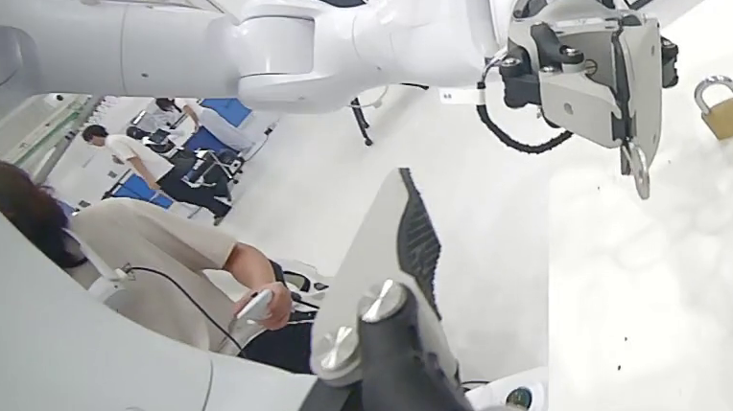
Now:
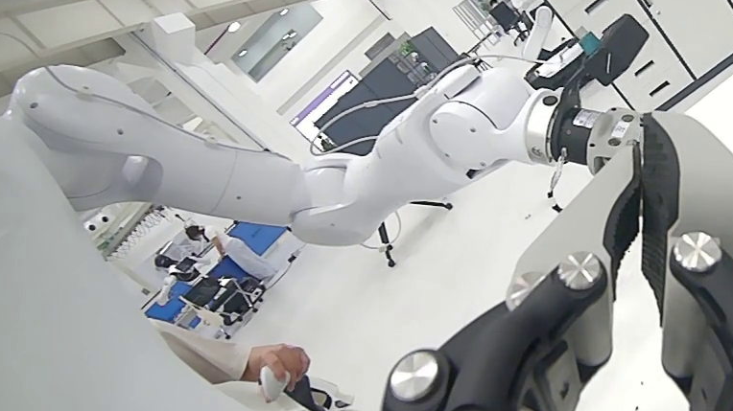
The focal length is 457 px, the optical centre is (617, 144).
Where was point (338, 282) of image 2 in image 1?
[316, 159]
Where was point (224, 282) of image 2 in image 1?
[200, 153]
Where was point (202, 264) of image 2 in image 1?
[176, 136]
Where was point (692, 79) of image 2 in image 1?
out of view
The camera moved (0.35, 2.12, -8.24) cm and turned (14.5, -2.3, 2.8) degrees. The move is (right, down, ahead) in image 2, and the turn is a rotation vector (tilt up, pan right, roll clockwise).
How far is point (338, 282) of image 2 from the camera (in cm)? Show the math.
In image 1: (316, 159)
Lens distortion: too large to triangulate
Depth by eye ≈ 446.4 cm
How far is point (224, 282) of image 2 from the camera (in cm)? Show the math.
In image 1: (200, 153)
Lens distortion: too large to triangulate
Depth by eye ≈ 469.8 cm
